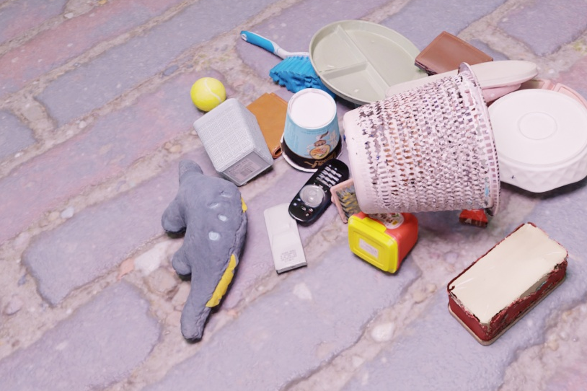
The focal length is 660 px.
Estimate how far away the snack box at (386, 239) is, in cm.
99.5
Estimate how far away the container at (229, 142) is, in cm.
113.0
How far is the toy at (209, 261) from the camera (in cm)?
104.3
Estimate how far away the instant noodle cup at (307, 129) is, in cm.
111.2
